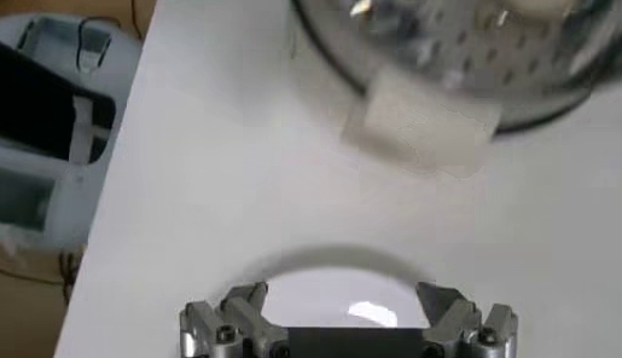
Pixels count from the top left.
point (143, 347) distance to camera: 0.387 m
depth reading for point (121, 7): 1.290 m
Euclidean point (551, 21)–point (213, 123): 0.334 m
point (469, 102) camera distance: 0.242 m
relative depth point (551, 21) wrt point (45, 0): -0.961 m
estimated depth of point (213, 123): 0.441 m
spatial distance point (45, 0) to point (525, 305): 1.535 m
